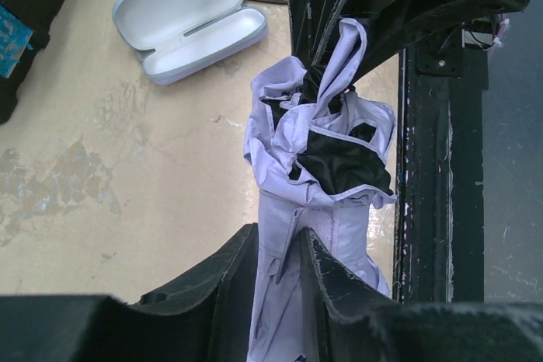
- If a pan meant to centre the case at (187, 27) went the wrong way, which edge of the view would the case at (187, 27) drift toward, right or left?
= left
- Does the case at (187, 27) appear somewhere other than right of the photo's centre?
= yes
